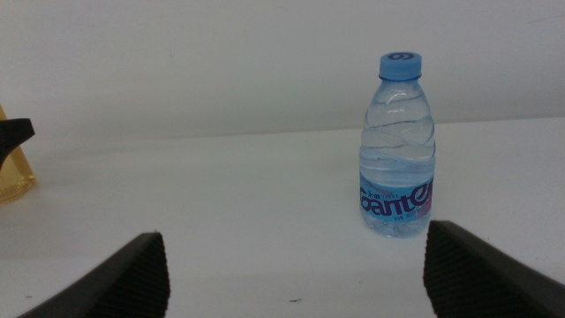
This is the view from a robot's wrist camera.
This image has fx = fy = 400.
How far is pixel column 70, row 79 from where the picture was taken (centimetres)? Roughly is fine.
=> Maybe 64 cm.
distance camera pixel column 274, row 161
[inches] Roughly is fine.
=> Depth: 21 in.
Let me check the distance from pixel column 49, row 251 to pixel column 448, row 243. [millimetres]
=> About 413 mm apart.
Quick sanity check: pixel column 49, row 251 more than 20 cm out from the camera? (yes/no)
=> yes
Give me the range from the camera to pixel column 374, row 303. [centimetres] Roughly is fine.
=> It's roughly 32 cm from the lens.
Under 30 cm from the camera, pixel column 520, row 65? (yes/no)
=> no
